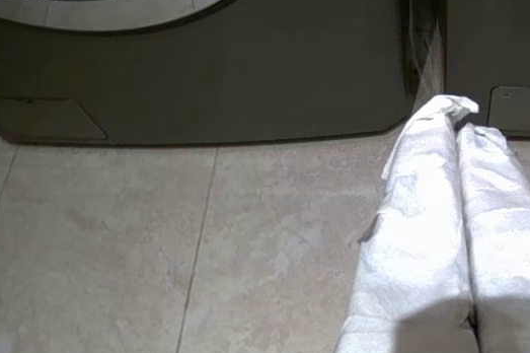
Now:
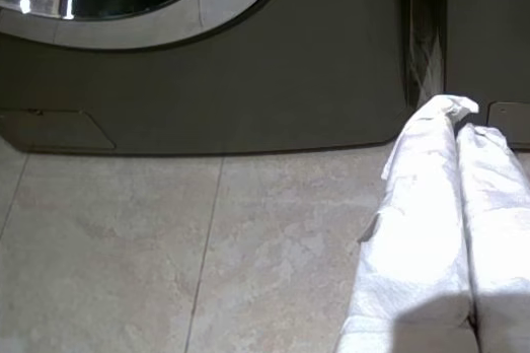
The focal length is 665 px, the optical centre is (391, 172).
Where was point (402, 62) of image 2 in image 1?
[401, 49]
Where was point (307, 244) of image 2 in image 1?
[304, 236]
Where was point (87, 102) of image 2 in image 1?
[76, 90]
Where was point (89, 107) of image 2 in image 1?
[78, 94]
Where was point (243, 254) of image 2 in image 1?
[238, 246]
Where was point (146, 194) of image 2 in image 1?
[138, 185]
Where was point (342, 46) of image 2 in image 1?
[338, 28]
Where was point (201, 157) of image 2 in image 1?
[195, 148]
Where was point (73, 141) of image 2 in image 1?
[63, 131]
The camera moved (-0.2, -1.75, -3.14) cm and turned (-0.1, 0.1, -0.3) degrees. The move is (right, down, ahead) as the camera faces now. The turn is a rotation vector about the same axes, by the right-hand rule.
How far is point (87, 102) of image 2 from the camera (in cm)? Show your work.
Match in image 1: (76, 90)
Lens distortion: small
With the camera's turn undone = (76, 90) rotated by (0.1, -0.1, 0.3) degrees = (75, 87)
Disparity in y = 87 - 102 = -15 px
Pixels from centre = 87 - 172 = -85 px
Depth = (focal length * move down - pixels from centre * move ahead) / disparity = (665 * (-1.75) - (-85) * (-3.14)) / (-15) = (-1163.75 - 266.9) / (-15) = -1430.65 / (-15) = 95.4 cm
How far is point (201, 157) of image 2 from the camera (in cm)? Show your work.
Match in image 1: (195, 148)
Lens distortion: small
With the camera's turn undone = (195, 148) rotated by (0.1, -0.1, 0.3) degrees = (194, 146)
Disparity in y = 146 - 157 = -11 px
Pixels from centre = 146 - 172 = -26 px
Depth = (focal length * move down - pixels from centre * move ahead) / disparity = (665 * (-1.75) - (-26) * (-3.14)) / (-11) = (-1163.75 - 81.64) / (-11) = -1245.39 / (-11) = 113.2 cm
